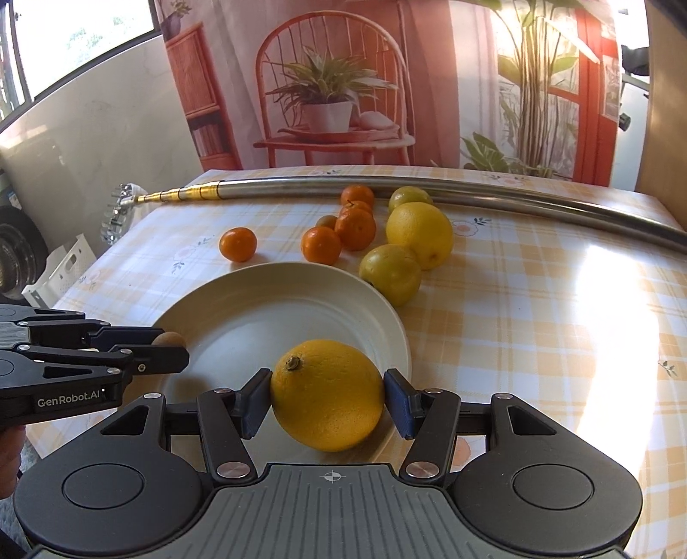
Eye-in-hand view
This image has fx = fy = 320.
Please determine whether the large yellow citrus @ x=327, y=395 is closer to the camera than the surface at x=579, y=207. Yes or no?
yes

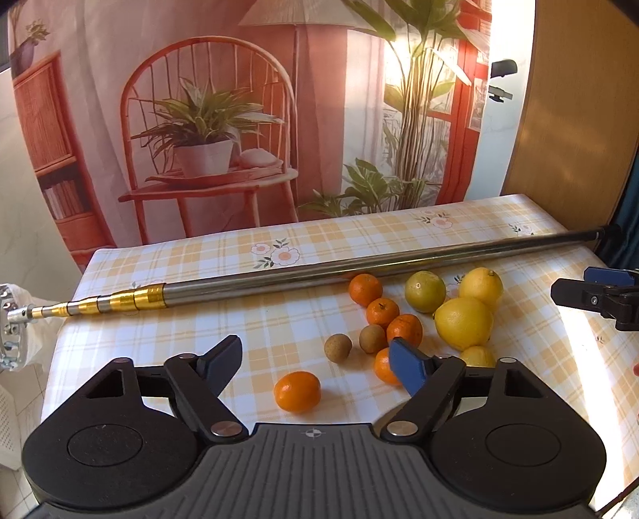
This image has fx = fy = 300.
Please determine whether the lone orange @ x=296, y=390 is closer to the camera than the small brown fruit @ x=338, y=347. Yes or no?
yes

